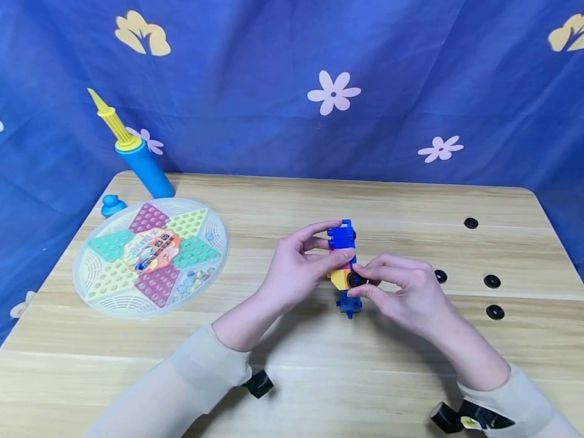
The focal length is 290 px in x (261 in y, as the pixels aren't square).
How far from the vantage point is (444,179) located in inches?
26.33

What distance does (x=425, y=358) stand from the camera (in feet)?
1.482

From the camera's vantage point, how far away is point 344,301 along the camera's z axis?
19.11 inches

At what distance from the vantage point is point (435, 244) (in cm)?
57.5

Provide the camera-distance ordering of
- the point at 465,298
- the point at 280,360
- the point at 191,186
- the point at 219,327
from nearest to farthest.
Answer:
the point at 219,327 → the point at 280,360 → the point at 465,298 → the point at 191,186

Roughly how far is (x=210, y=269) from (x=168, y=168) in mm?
320

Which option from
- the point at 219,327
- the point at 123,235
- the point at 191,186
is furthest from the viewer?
the point at 191,186

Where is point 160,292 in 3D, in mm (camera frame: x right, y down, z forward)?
(-229, 142, 519)

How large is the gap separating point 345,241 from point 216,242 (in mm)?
295

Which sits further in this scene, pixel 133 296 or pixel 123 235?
pixel 123 235

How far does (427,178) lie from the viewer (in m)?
0.670

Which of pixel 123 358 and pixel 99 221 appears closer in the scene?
pixel 123 358

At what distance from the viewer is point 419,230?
59.4 cm

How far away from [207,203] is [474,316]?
22.81 inches

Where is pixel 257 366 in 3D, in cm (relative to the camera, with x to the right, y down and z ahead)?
(-5.4, 25.7, 45.8)

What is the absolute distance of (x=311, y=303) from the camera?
509 mm

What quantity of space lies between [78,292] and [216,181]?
347 mm

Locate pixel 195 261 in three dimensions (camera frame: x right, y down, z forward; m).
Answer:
(-0.180, 0.089, 0.555)

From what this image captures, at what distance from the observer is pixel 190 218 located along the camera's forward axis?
2.002 feet

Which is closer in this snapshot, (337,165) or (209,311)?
(209,311)

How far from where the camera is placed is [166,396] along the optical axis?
31.9cm

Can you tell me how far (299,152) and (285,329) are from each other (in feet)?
1.251

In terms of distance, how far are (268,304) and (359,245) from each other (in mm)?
297
